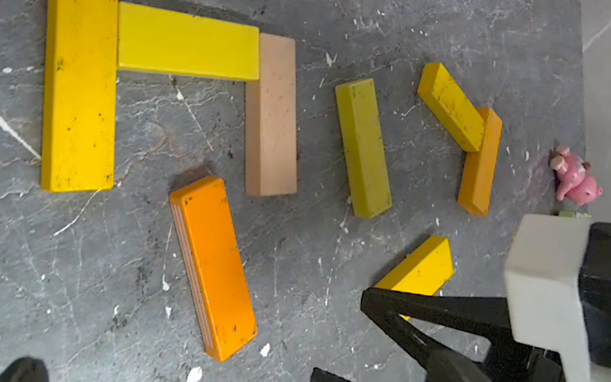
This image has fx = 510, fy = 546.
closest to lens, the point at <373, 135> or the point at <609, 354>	the point at <609, 354>
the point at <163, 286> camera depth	26.8 cm
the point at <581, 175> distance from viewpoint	63.3 cm
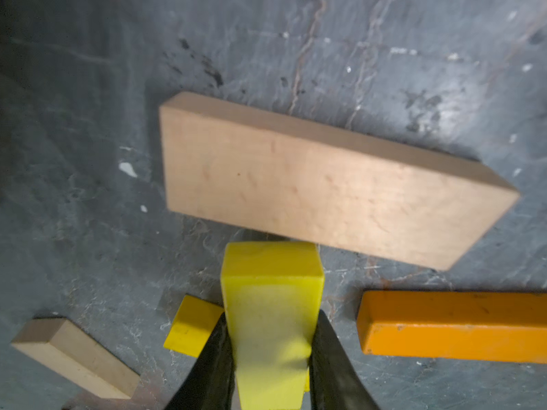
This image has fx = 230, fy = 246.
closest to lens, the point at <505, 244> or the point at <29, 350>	the point at <505, 244>
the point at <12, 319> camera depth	15.4 cm
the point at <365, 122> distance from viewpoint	6.2 cm
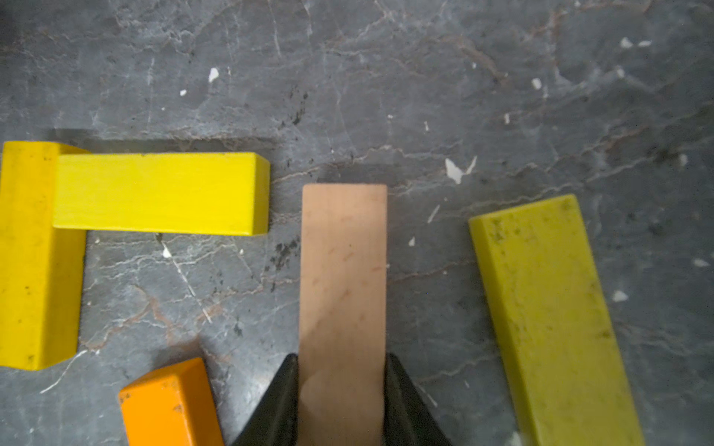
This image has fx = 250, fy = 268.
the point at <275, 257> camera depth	10.4 cm
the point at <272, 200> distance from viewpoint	10.5 cm
